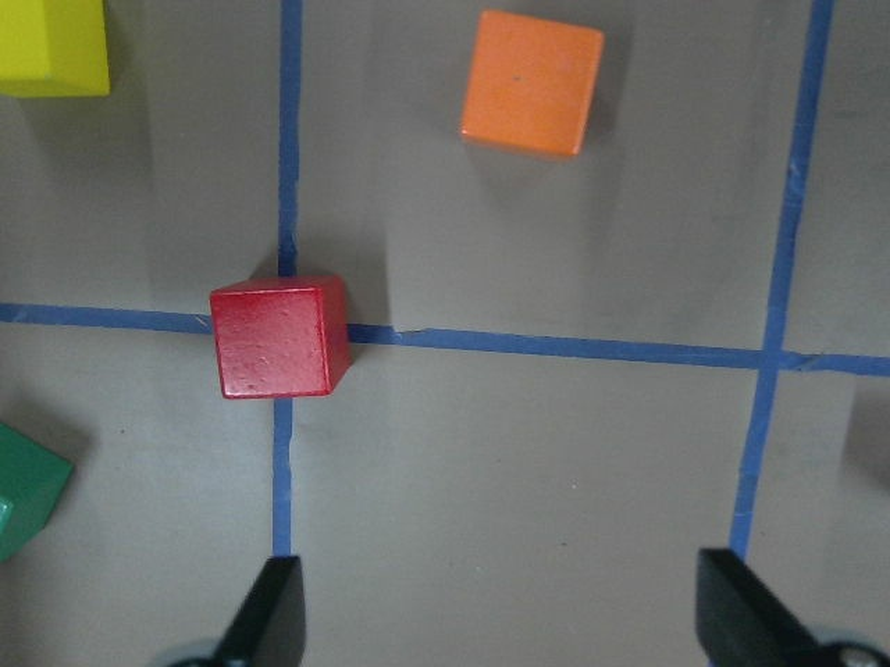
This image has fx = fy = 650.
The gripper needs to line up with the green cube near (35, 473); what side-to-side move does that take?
22.3 cm to the left.

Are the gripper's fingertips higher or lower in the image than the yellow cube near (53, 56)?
Lower.

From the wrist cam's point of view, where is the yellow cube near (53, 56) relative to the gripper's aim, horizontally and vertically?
17.6 cm to the left; 16.1 cm up.

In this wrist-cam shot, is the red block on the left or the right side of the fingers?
Left.

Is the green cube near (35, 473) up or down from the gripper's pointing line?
Down.

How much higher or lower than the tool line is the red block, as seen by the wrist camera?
4.9 cm up.

